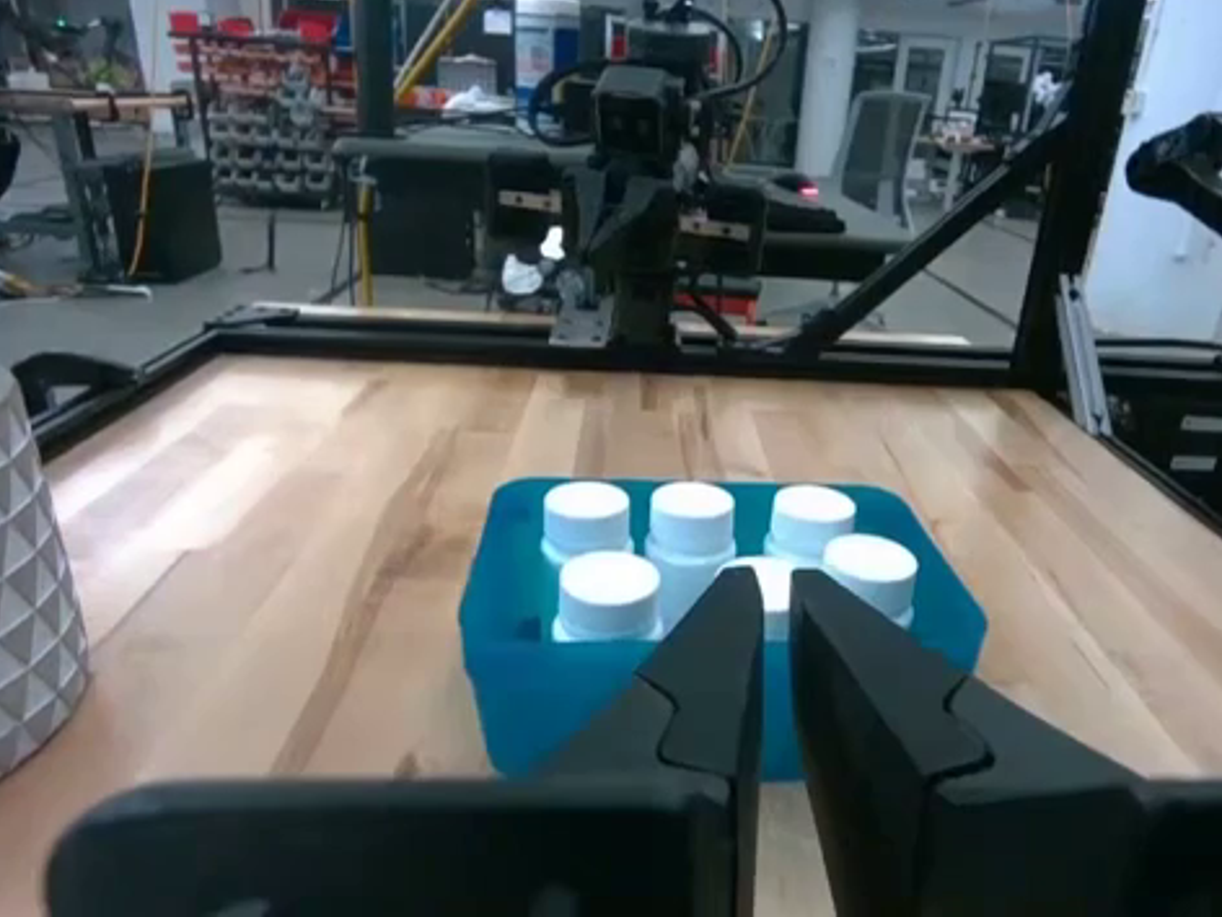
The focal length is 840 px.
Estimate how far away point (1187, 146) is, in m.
0.662
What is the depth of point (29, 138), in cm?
387.0
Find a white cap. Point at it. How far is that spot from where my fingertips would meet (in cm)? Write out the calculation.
Where the fingertips would meet: at (778, 605), depth ~ 11.0 cm
White cap: at (609, 578), depth ~ 30.0 cm
Ahead = object depth - fingertip depth = 30.0 - 11.0 = 19.0 cm
Right of the fingertips ~ -4.3 cm
Down from the fingertips ~ 2.4 cm
Straight-line distance = sqrt(ahead**2 + right**2 + down**2) = sqrt(19.0**2 + (-4.3)**2 + 2.4**2) = 19.6 cm
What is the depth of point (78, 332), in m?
3.051
